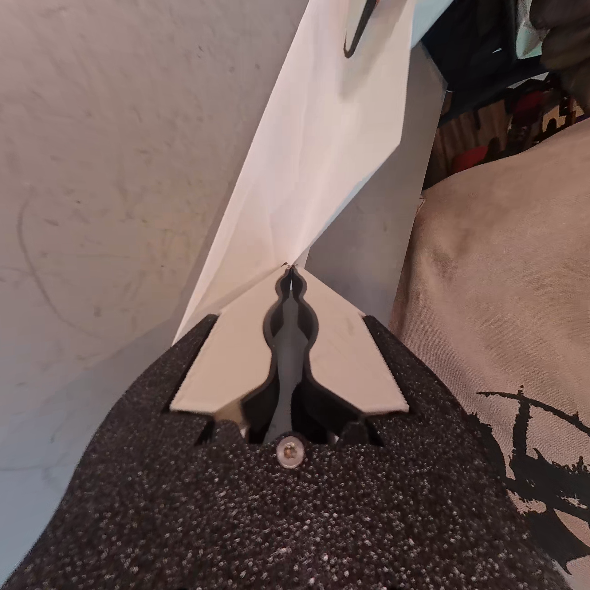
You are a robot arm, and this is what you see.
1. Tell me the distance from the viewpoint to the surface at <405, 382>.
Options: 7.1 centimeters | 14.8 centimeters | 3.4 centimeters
7.1 centimeters
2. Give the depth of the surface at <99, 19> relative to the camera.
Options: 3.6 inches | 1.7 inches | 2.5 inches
3.6 inches
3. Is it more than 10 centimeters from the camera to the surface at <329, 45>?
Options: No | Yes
Yes
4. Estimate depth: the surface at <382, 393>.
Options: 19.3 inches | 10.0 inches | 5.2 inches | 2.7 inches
2.7 inches
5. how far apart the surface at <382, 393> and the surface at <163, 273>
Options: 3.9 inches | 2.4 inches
3.9 inches
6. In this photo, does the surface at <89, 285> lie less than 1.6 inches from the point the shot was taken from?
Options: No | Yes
No
